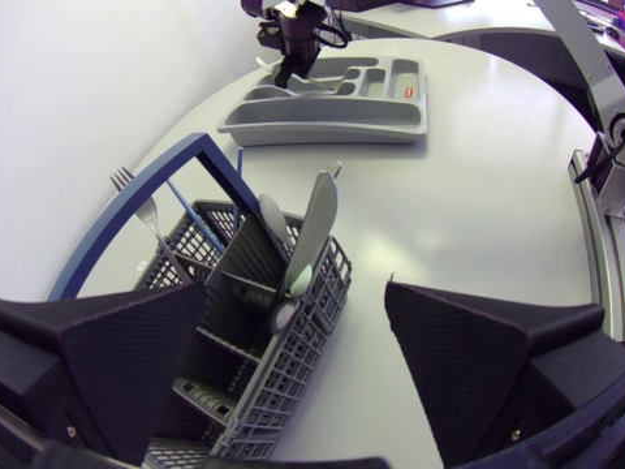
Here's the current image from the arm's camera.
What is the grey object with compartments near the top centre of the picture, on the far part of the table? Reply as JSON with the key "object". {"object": "cutlery tray"}
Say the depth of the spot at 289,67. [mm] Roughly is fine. About 443 mm from the camera.
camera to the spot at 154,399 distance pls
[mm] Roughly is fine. It's roughly 64 mm from the lens.
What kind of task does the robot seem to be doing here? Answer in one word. Sorting
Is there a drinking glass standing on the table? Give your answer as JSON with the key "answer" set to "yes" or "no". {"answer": "no"}
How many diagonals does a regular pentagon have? Five diagonals
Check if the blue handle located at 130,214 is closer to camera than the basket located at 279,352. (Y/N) Y
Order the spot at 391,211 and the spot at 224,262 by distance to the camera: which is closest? the spot at 224,262
